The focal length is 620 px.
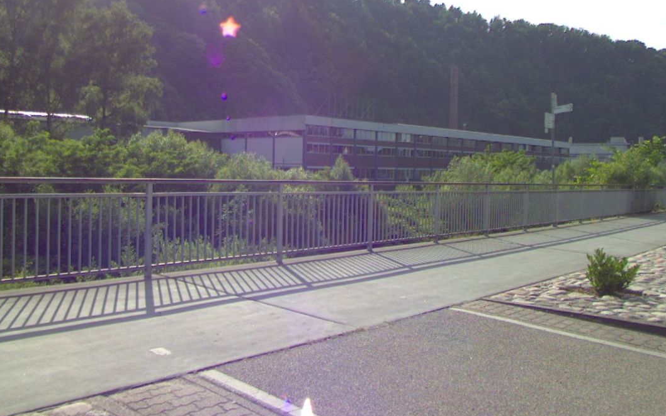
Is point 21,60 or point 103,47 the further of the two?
point 103,47

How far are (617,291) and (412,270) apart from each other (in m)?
2.53

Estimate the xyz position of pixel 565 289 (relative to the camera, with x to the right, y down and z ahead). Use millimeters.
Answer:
(2821, 961, 8323)

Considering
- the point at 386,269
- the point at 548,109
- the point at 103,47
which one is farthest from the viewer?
the point at 103,47

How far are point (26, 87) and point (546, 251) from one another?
63.6 m

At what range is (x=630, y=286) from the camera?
8862mm

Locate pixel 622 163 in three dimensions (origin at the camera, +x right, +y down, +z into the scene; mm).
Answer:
(11704, -1807, 27824)

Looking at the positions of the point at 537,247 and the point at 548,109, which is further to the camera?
the point at 548,109

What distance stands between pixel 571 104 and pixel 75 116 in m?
61.8

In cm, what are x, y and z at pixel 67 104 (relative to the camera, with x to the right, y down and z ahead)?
(-2967, -1114, 6596)

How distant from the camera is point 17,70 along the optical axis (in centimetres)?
6166

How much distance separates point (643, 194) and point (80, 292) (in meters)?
23.6

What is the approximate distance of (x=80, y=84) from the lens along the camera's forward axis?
219 feet

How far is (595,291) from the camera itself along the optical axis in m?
8.50

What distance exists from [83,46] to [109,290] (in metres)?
55.2

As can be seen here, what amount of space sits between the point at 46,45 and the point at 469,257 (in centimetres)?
6849

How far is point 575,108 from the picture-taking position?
18359mm

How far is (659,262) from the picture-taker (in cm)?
1175

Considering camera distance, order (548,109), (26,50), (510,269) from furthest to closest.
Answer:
1. (26,50)
2. (548,109)
3. (510,269)

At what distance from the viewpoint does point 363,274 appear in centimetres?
873

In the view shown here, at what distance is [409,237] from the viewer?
12382mm

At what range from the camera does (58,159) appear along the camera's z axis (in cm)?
3553
